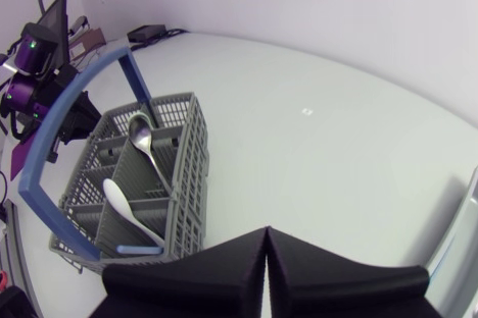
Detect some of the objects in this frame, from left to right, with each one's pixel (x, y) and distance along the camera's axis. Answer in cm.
- metal spoon: [113, 194]; 18.7 cm
- metal spoon: [140, 135]; 24.1 cm
- black power adapter: [146, 34]; 81.2 cm
- gray cutlery basket: [180, 135]; 27.0 cm

